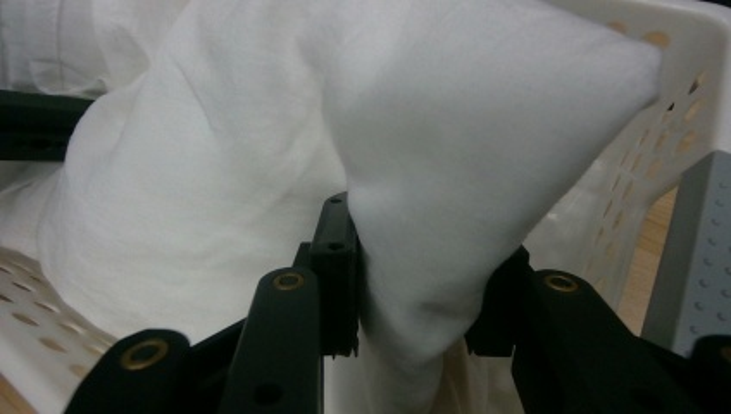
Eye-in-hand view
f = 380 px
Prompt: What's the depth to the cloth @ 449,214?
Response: ~6.1 centimeters.

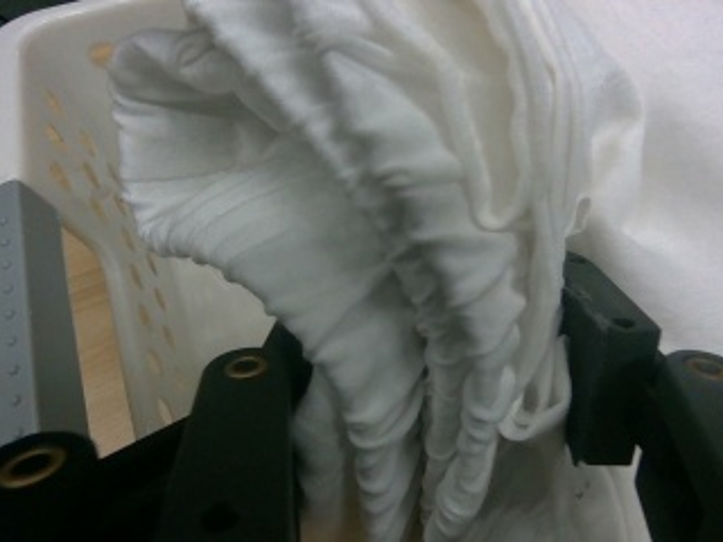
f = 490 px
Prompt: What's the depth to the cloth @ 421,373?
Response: ~8.9 centimeters.

